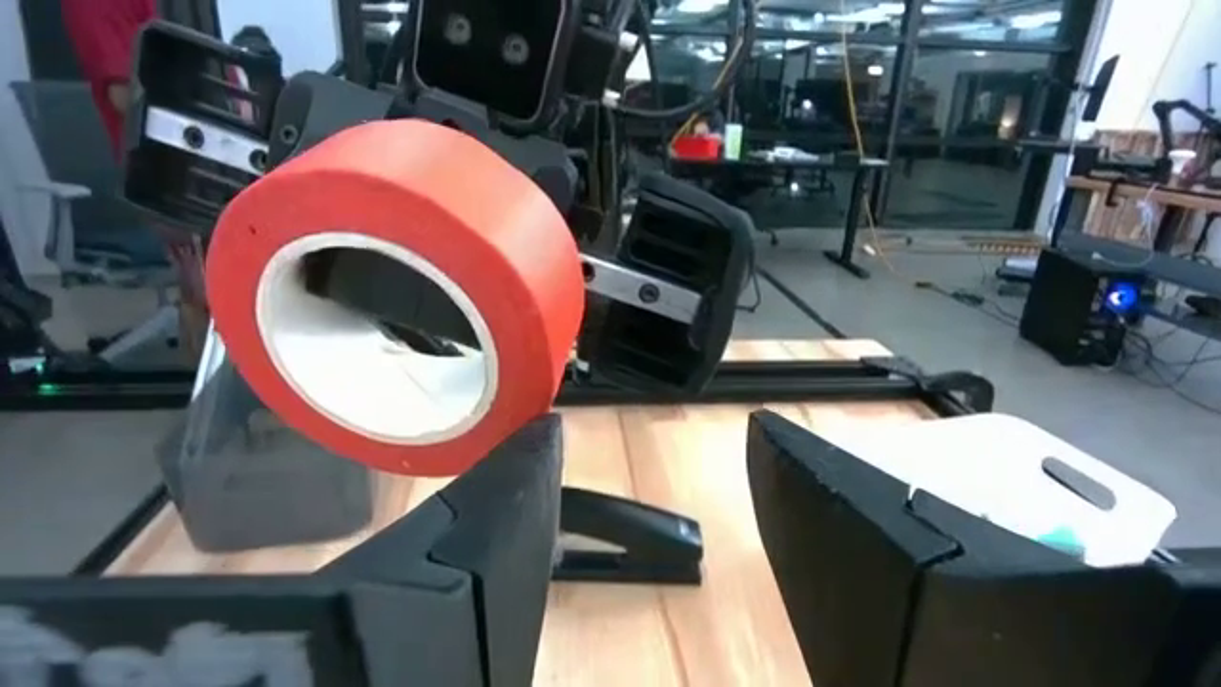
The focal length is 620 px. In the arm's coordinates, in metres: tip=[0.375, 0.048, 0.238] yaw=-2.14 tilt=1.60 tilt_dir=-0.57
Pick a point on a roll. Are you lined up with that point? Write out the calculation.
Roll: pixel (392, 287)
Where the gripper would land if lowered straight down: below the picture
Gap right in the picture ≈ -0.051 m
Gap up in the picture ≈ 0.017 m
Picture right, in the arm's axes = (cos(yaw), sin(yaw)) = (cos(-2.14), sin(-2.14)) = (-0.539, -0.842)
Picture up, in the arm's axes = (-sin(yaw), cos(yaw)) = (0.842, -0.539)
Move = gap right · picture right + gap up · picture up = -0.051 · (-0.539, -0.842) + 0.017 · (0.842, -0.539) = (0.042, 0.034) m
Target = tip + move = (0.375, 0.048) + (0.042, 0.034) = (0.417, 0.082) m
Distance to move = √(0.042² + 0.034²) = 0.054 m
Lined up (within 0.02 m)? 0.054 ≥ 0.02, so no
